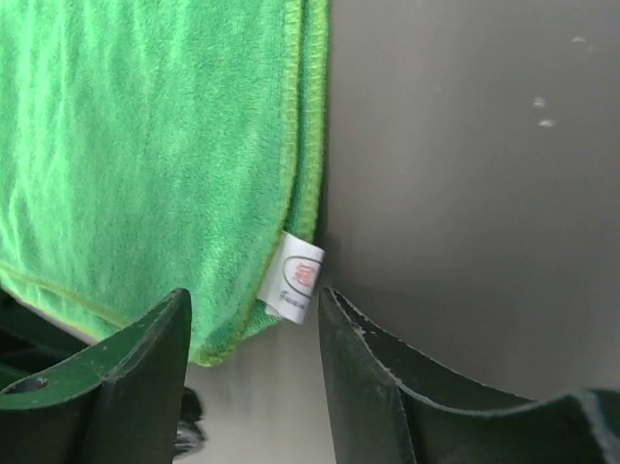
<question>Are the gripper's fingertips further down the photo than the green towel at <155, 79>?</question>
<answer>yes</answer>
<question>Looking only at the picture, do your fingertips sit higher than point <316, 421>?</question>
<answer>yes</answer>
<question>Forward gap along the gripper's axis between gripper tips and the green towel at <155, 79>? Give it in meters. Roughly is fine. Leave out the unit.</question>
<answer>0.10</answer>
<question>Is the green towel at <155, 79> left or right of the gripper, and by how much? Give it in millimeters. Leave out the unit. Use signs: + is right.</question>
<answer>-44</answer>
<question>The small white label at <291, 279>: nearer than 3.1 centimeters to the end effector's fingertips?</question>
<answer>yes</answer>
